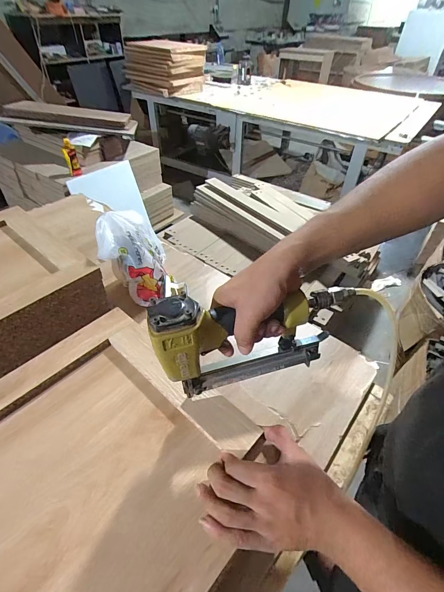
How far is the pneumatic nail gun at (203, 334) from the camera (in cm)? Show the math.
Edge pixels: (154, 352), (317, 308)
Actual span ≈ 22.6 cm
Apparent span = √((317 - 154)² + (352 - 308)²) = 169 px
Focal length ≈ 310 px
Distance = focal length × actual span / apparent span = 310 × 22.6 / 169 = 41.5 cm
